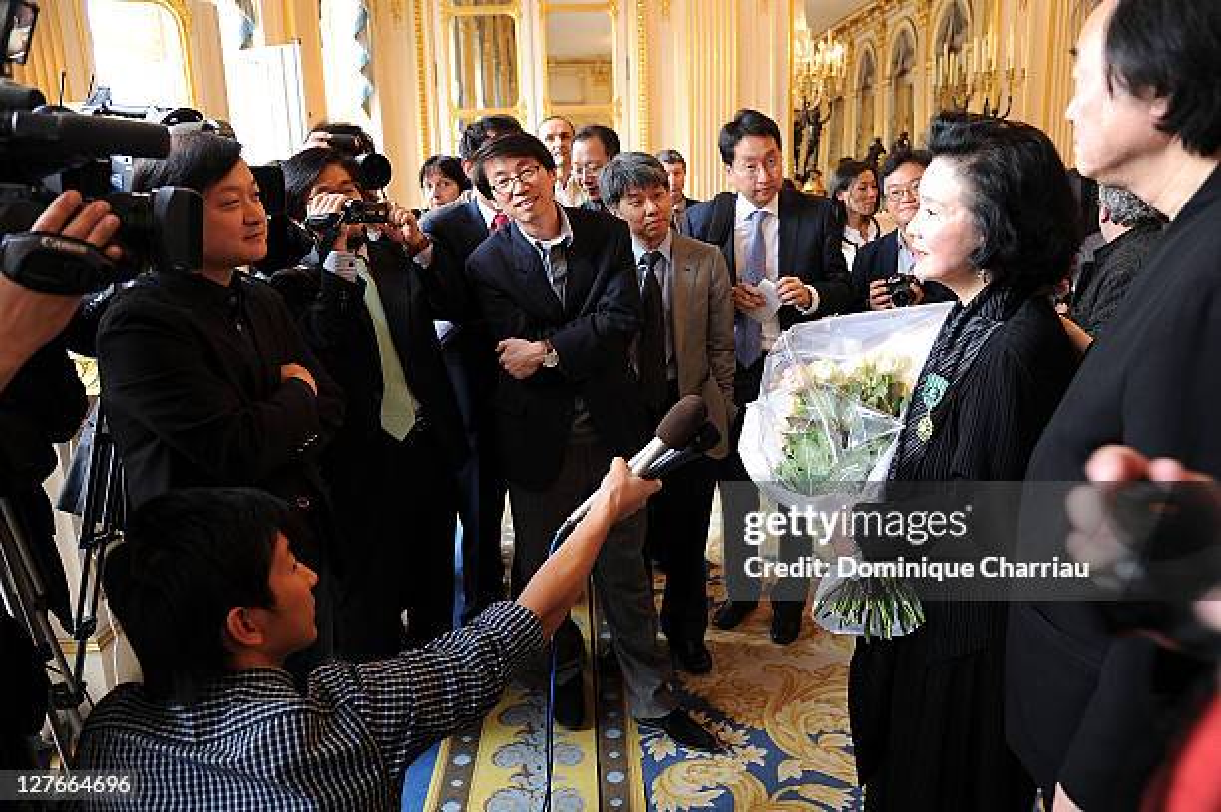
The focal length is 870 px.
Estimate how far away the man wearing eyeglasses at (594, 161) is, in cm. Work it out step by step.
Endpoints: (604, 125), (582, 207)
Physical span ~ 34.8 cm
Span in pixels = sqrt((604 - 582)**2 + (207 - 125)**2) = 85 px
Distance from the camera = focal length * physical span / span in pixels = 870 * 34.8 / 85 = 356.2 cm
